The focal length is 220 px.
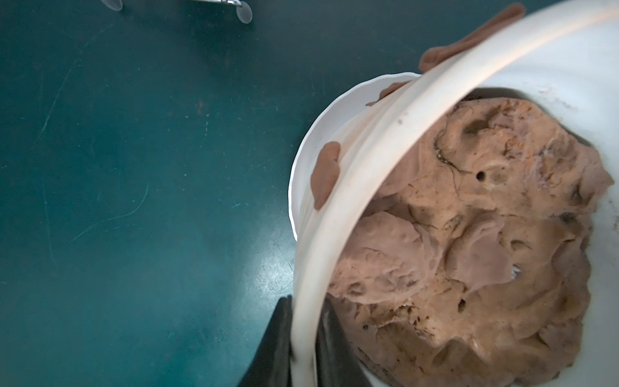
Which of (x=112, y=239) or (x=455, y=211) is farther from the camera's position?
(x=112, y=239)

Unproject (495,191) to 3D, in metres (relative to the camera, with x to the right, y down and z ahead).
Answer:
(0.105, 0.001, 0.120)

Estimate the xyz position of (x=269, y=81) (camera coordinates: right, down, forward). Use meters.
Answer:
(-0.037, -0.098, 0.213)

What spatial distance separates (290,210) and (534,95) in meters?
0.190

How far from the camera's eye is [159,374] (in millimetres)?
269

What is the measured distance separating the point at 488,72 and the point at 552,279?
0.147m

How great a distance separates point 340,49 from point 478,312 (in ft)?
0.732

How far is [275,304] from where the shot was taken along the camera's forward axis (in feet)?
0.834

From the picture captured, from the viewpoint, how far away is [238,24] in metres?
0.204

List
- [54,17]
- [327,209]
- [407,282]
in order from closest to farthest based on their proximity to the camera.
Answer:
[327,209]
[407,282]
[54,17]

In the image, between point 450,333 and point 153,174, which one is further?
point 153,174

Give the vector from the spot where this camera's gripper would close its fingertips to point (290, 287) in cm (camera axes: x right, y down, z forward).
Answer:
(-1.9, 5.6, 15.5)

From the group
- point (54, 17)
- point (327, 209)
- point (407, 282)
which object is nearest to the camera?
point (327, 209)

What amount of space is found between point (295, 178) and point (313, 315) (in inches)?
6.43

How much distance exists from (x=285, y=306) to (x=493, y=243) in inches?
4.81

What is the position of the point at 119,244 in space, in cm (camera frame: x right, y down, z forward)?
(-20.6, 5.8, 23.9)

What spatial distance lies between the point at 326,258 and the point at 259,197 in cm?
17.5

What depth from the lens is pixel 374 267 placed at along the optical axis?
4.31 inches

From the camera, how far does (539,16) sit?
58mm

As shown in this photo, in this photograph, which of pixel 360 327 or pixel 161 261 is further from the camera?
pixel 161 261

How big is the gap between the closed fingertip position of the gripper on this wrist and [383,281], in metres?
0.043

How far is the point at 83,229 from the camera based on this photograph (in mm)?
235

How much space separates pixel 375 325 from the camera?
122 millimetres

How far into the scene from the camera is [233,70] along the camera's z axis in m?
0.211

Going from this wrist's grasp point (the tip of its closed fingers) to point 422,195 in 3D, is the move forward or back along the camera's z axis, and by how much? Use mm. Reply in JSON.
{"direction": "forward", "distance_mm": 24}

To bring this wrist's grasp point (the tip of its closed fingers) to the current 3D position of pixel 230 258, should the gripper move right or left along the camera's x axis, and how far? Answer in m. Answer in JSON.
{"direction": "left", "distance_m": 0.087}

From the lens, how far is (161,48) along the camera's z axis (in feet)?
0.677
